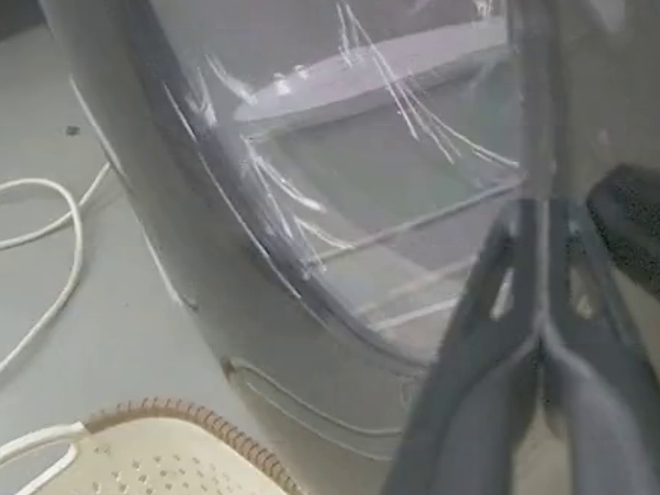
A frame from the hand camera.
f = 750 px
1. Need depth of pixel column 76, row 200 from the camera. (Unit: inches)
Roughly 36.6 inches.
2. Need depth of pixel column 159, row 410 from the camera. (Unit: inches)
Roughly 20.5 inches.
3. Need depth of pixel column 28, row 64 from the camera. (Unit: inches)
Roughly 46.2 inches.
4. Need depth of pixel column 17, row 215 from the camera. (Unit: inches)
Roughly 36.5 inches.
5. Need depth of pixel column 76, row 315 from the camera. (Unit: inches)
Roughly 31.8 inches.
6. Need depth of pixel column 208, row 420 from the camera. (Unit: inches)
Roughly 20.0 inches.
